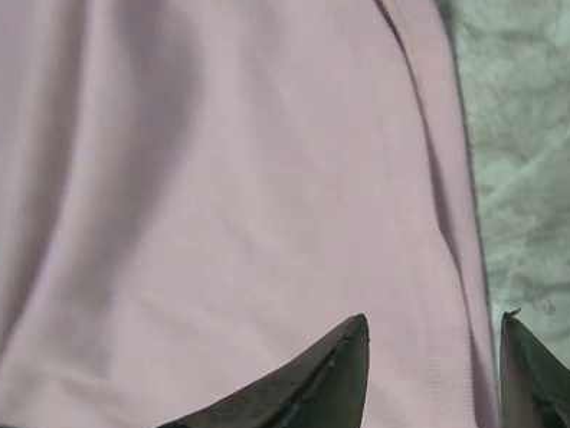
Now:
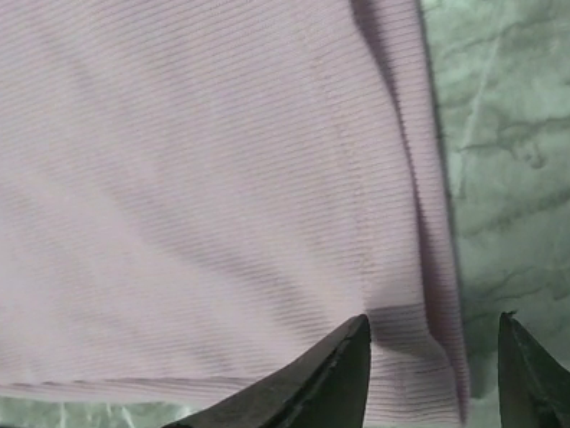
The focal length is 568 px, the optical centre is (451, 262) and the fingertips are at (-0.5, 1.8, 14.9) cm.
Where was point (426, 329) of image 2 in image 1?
[475, 422]
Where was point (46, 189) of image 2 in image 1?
[207, 320]
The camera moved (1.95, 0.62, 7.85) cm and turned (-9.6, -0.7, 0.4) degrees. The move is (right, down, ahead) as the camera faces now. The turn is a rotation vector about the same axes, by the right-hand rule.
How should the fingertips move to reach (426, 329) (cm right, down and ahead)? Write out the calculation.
Match in image 1: (475, 422)
Lens distortion: small
With the camera's turn undone = (475, 422) rotated by (9.6, 0.7, -0.4) degrees = (482, 323)
Parallax in x = 482 - 426 = 56 px
Pixels from centre = 482 - 451 = 31 px
Depth = (focal length · move right - pixels from centre · move ahead) / parallax = (568 · 1.95 - 31 · 7.85) / 56 = (1107.6 - 243.35) / 56 = 864.25 / 56 = 15.4 cm
Right of the camera = (x - centre x) · depth / focal length = (426 - 451) · 15.4 / 568 = -0.7 cm
Down from the camera = (y - centre y) · depth / focal length = (329 - 262) · 15.4 / 568 = 1.8 cm
Offset = (right, down, depth) - fingertips = (-0.7, 1.8, 15.4) - (-0.5, 1.8, 14.9) = (-0.2, 0.0, 0.5) cm
Would closing now pinch that exact spot? yes
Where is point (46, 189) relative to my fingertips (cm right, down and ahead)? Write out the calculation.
Match in image 1: (207, 320)
Lens distortion: small
With the camera's turn undone = (207, 320) rotated by (9.6, 0.7, -0.4) degrees = (216, 226)
Parallax in x = 216 - 46 = 170 px
Pixels from centre = 216 - 451 = -235 px
Depth = (focal length · move right - pixels from centre · move ahead) / parallax = (568 · 1.95 - (-235) · 7.85) / 170 = (1107.6 - (-1844.75)) / 170 = 2952.35 / 170 = 17.4 cm
Right of the camera ≈ -12.6 cm
Down from the camera ≈ -2.3 cm
Offset = (right, down, depth) - fingertips = (-12.6, -2.3, 17.4) - (-0.5, 1.8, 14.9) = (-12.1, -4.1, 2.5) cm
Would closing now pinch that exact spot? no
